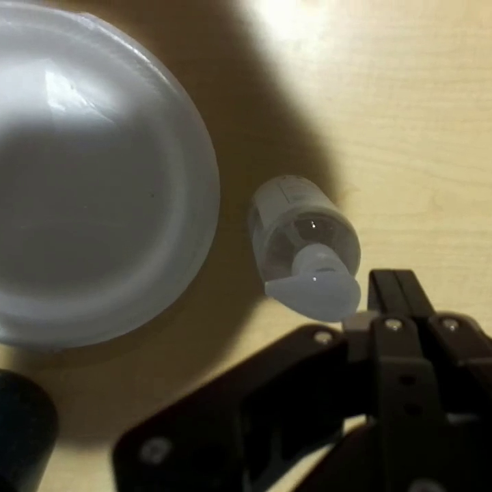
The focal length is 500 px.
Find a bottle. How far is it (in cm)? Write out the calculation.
Position in the image: (303, 236)
Edge pixels: (256, 261), (357, 237)
Size in the image = √((357 − 256)² + (261 − 237)²) = 104 px
Actual size ≈ 5.6 cm
Distance from the camera = focal length × actual size / size in the image = 500 × 5.6 / 104 = 26.9 cm
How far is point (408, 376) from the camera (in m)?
0.099
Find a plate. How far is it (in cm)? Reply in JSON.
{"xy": [39, 178], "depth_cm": 31.9}
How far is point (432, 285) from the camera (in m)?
0.410
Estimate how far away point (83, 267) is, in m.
0.343
